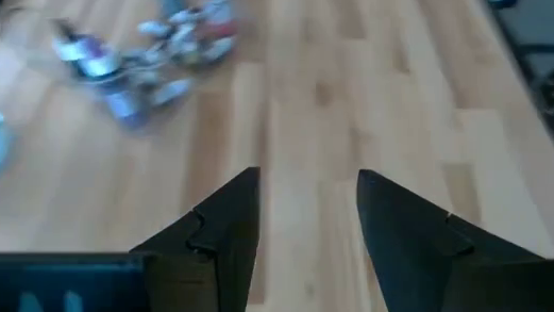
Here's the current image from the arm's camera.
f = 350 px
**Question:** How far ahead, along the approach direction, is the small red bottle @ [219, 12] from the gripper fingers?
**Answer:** 15.0 inches

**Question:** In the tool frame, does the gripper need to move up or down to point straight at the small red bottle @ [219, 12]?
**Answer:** Up

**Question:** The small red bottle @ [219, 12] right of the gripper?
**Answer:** No

